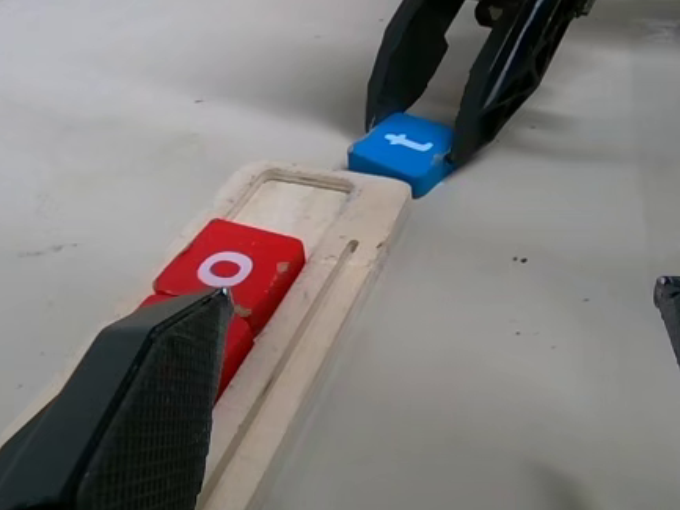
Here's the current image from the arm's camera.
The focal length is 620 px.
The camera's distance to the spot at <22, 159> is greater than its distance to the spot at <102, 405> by 177 mm.
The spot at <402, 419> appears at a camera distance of 142 mm.
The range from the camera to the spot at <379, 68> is 230 mm.
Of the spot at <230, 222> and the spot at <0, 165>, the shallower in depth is the spot at <230, 222>.
